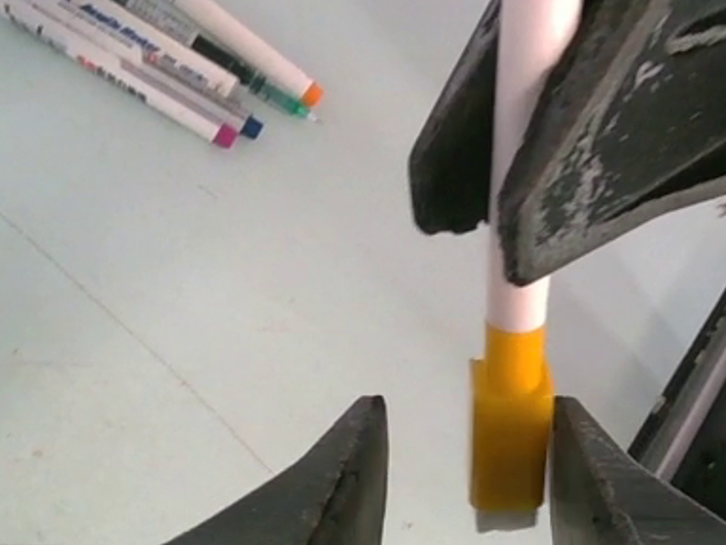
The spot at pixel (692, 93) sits 11.0cm from the camera.
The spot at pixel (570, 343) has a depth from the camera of 42.0cm.
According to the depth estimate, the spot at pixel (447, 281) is 39.9cm from the camera.
